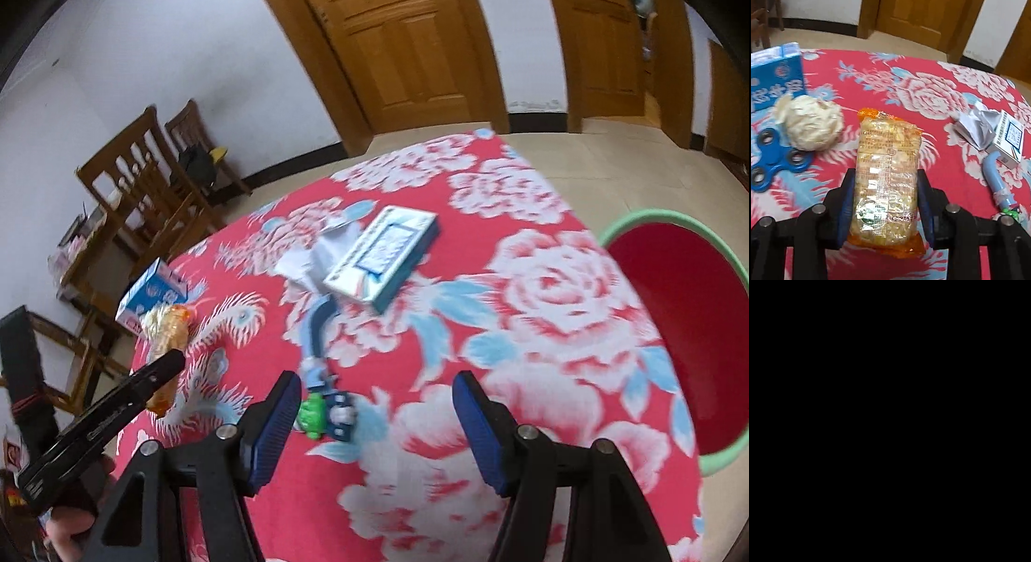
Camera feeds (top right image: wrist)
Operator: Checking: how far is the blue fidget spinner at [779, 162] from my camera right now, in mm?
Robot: 153mm
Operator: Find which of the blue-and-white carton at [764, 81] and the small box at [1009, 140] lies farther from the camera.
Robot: the small box
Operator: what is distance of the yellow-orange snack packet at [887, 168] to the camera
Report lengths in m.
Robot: 0.114m
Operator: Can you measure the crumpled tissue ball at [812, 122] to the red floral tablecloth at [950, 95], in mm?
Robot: 219mm
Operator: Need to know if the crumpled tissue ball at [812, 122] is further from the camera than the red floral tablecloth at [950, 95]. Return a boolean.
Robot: false
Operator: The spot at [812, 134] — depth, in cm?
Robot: 14.3cm
